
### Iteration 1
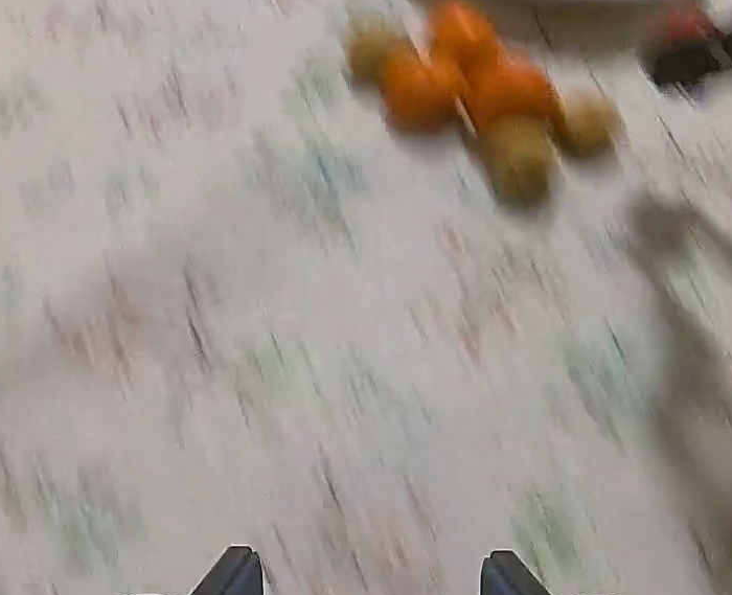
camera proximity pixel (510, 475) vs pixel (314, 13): pixel (510, 475)
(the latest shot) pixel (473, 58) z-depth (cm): 31.5

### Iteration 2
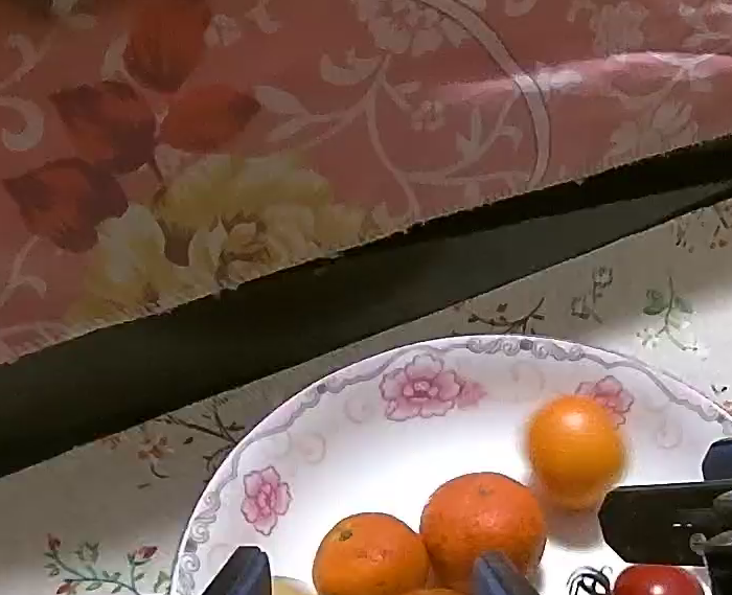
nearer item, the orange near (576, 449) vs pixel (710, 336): orange near (576, 449)

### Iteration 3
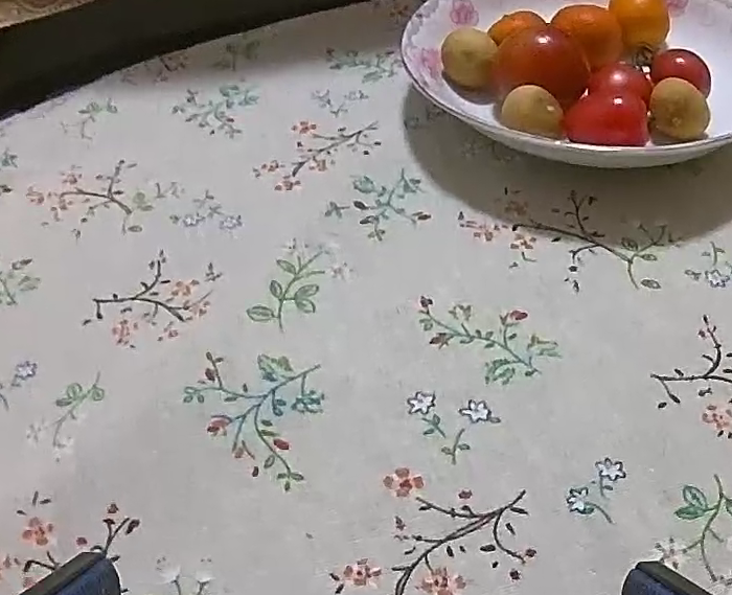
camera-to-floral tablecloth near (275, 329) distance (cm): 27.9
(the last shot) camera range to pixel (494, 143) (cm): 34.6
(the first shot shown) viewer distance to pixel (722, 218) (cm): 29.8
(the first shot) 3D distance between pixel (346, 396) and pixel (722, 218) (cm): 17.3
